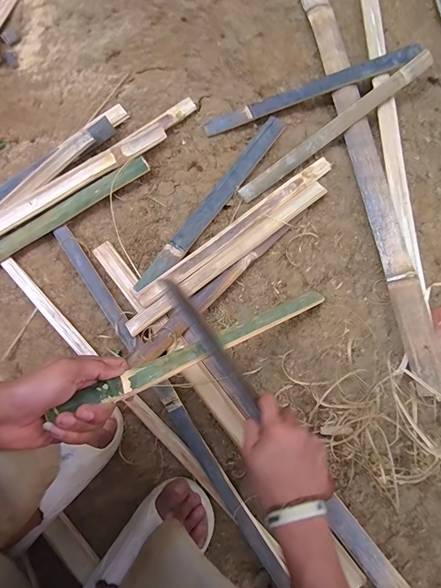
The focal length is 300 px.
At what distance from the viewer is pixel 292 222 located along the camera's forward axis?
1.728 ft

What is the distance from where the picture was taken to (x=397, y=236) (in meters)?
0.499

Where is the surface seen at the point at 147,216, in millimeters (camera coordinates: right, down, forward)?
(-132, -139, 549)

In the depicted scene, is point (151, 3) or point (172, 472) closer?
point (172, 472)

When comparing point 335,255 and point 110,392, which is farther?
point 335,255

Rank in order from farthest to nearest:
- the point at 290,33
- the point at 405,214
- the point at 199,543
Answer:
the point at 290,33 > the point at 405,214 > the point at 199,543

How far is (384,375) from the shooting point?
1.561 ft

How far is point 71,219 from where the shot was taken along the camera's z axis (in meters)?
0.549

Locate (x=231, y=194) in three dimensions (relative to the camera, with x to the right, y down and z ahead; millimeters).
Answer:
(19, -175, 537)

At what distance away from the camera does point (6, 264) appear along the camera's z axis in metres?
0.538

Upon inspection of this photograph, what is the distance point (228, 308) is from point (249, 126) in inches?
13.59

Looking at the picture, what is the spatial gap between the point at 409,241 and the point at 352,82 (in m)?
0.305

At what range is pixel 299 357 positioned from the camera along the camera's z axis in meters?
0.494

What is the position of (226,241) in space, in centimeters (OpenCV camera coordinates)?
(1.1, -8.8, 51.1)

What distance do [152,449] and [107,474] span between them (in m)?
0.082

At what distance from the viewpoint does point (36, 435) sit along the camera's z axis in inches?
11.13

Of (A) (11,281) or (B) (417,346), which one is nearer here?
(B) (417,346)

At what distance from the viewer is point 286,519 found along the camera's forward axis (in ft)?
1.016

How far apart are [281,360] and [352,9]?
703mm

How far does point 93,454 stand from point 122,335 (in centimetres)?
17.6

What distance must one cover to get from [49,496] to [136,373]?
0.246 meters

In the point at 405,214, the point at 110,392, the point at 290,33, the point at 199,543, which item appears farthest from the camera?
the point at 290,33

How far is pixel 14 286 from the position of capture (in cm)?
54.3
